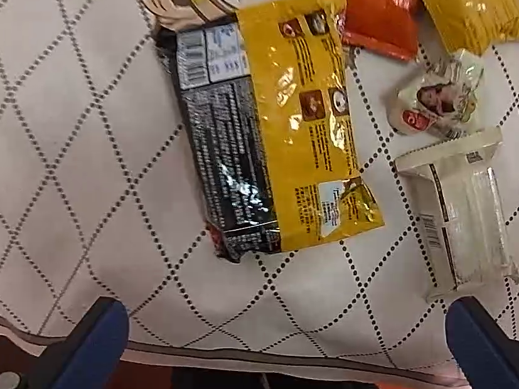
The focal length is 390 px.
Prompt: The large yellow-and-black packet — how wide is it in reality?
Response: 9.5 centimetres

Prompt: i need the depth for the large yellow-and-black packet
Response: 21.7 centimetres

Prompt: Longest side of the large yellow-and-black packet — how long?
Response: 15.5 centimetres

